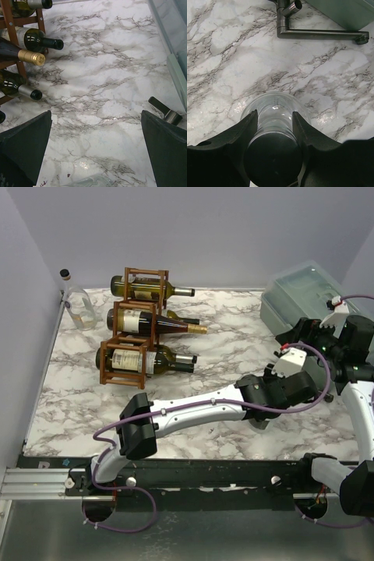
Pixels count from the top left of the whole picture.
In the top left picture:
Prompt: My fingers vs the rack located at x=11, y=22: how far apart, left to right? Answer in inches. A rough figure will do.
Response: 10 in to the left.

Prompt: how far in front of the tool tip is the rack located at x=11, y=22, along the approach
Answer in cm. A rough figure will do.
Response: Around 35 cm.

